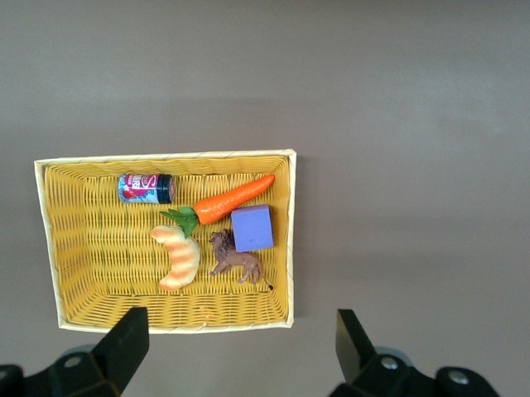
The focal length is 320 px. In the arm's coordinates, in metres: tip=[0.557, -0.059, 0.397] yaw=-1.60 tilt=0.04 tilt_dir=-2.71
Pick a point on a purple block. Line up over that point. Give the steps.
Purple block: at (251, 221)
Spot straight below the gripper: (254, 200)
Error right in the image ~ -0.004 m
Error up in the image ~ -0.024 m
Image right, in the arm's axes = (cos(yaw), sin(yaw)) = (cos(-1.60), sin(-1.60)) = (-0.029, -1.000)
Image up, in the arm's axes = (-sin(yaw), cos(yaw)) = (1.000, -0.029)
Move = error right * image right + error up * image up = -0.004 * (-0.029, -1.000) + (-0.024) * (1.000, -0.029) = (-0.024, 0.005) m
New position = tip + move = (0.557, -0.059) + (-0.024, 0.005) = (0.533, -0.054) m
Distance to move = sqrt((-0.024)**2 + 0.005**2) = 0.025 m
Lined up already (within 0.02 m)? 0.025 >= 0.02, so no
